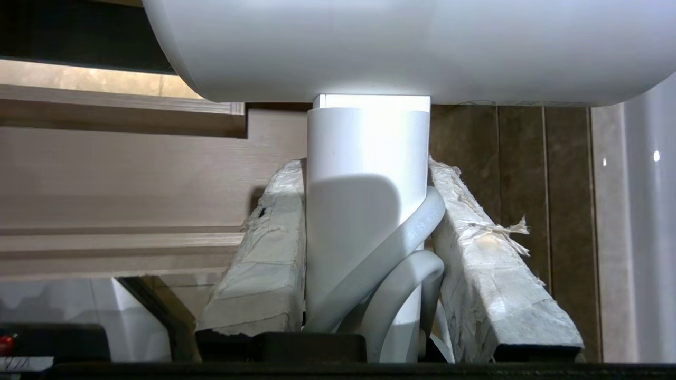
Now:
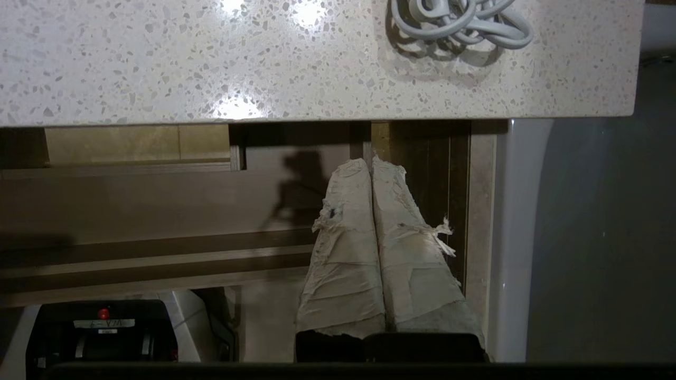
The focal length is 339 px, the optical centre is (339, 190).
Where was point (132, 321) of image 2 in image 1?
[49, 360]
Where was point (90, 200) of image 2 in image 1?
[17, 160]
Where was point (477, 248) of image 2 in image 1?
[609, 209]
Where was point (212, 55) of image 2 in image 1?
out of view
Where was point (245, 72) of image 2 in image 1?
out of view
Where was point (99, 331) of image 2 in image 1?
out of view
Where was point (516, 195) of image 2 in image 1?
[658, 128]
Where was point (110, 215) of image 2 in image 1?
[45, 184]
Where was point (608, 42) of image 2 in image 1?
out of view
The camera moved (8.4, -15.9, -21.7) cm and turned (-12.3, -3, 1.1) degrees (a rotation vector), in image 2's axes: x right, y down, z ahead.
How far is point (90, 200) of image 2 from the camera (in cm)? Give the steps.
In image 1: (17, 160)
Lens distortion: small
Without the rotation = (17, 160) rotated by (12.3, 3, -1.1) degrees = (36, 93)
Shift in y = 93 - 200 = -107 px
Pixels from centre = 93 - 190 = -97 px
Depth = (focal length · move down - pixels from centre · move ahead) / shift = (339 · (-15.9) - (-97) · (-21.7)) / (-107) = (-5390.1 - 2104.9) / (-107) = -7495 / (-107) = 70.0 cm
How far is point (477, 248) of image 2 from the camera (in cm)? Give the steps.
In image 1: (609, 209)
Lens distortion: small
Without the rotation = (609, 209) rotated by (12.3, 3, -1.1) degrees = (643, 129)
Shift in x = 643 - 477 = 166 px
Pixels from centre = 643 - 339 = 304 px
Depth = (focal length · move right - pixels from centre · move ahead) / shift = (339 · 8.4 - 304 · (-21.7)) / 166 = (2847.6 - (-6596.8)) / 166 = 9444.4 / 166 = 56.9 cm
